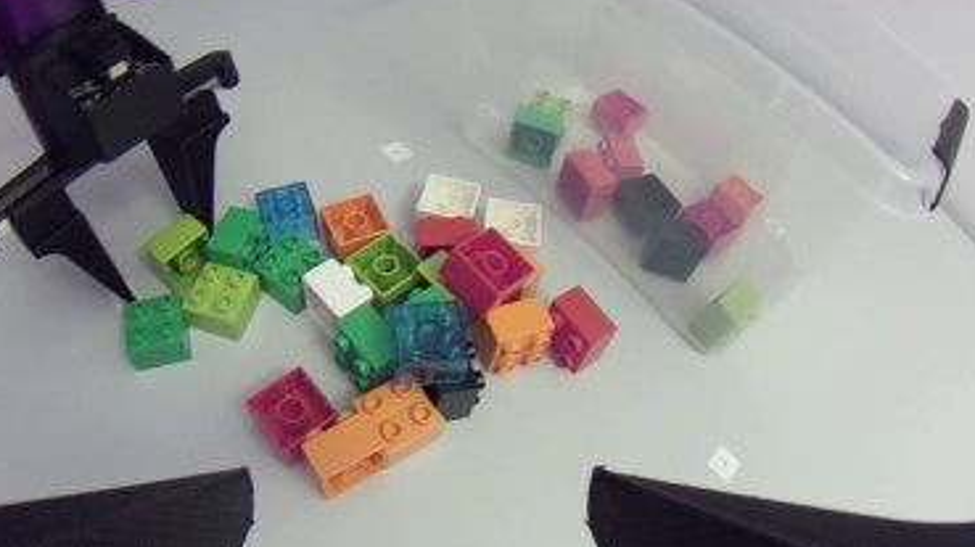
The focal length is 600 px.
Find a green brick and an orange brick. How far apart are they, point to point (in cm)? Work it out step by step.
Green brick: pixel (220, 305), depth ≈ 29.5 cm
Orange brick: pixel (513, 331), depth ≈ 28.5 cm
Offset in the image plane ≈ 14.7 cm
Depth offset = 29.5 − 28.5 = 1.0 cm
Straight-line distance = √(offset in the image plane² + depth offset²) = √(14.7² + 1.0²) = 14.7 cm
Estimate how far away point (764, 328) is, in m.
0.341
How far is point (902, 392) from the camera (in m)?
0.323
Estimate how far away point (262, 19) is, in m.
0.483
